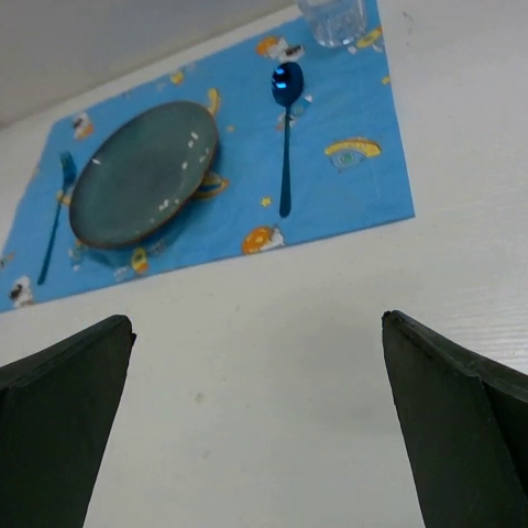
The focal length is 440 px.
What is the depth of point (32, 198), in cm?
64.6
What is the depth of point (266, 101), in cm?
51.5
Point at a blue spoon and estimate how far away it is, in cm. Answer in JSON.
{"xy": [286, 81], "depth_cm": 48.8}
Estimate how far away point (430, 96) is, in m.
0.414
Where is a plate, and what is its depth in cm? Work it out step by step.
Location: (152, 164)
Opposite edges: (79, 238), (207, 110)
Size in pixels = sqrt((207 - 79)**2 + (238 - 110)**2) = 181 px
Actual size ~ 21.3 cm
Distance = focal length * actual size / size in pixels = 440 * 21.3 / 181 = 51.8 cm
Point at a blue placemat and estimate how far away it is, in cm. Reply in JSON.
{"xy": [348, 162], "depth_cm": 41.7}
